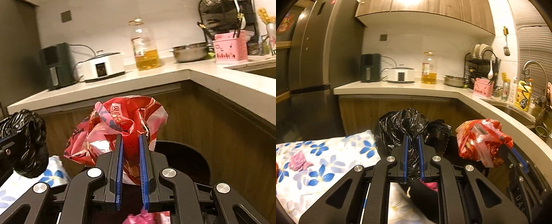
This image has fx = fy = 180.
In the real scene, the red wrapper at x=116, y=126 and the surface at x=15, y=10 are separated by 51.1 inches, point to point.
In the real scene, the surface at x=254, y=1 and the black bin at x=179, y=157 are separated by 42.2 inches, point to point.
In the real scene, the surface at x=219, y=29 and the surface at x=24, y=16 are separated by 56.8 inches, point to point.
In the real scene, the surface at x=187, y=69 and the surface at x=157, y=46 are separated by 23.6 inches, point to point.
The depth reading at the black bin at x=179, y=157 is 13.2 inches.
